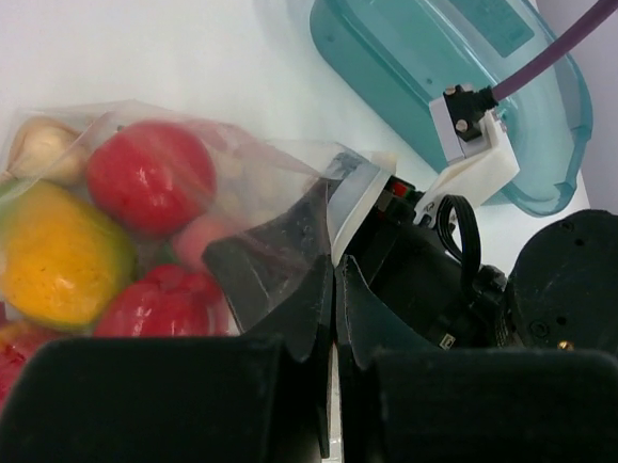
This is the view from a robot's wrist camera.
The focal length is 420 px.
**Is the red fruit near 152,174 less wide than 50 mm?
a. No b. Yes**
a

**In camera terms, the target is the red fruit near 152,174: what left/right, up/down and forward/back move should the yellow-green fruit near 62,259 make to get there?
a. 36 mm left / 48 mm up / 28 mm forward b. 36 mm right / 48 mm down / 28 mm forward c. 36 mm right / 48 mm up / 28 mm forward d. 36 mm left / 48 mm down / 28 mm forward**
c

